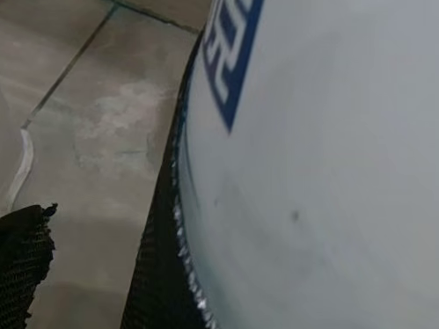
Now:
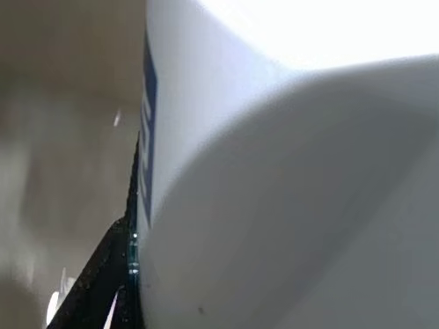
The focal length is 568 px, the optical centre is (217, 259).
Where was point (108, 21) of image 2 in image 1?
out of view
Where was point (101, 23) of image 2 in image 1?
out of view
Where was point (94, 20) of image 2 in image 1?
out of view
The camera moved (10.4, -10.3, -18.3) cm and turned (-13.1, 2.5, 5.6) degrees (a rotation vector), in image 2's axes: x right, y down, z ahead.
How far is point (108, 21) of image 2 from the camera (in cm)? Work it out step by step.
Same point in image 1: out of view, so can't triangulate
Depth ~ 40.9 cm
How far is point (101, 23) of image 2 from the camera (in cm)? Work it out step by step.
Same point in image 1: out of view, so can't triangulate
Depth ~ 41.2 cm
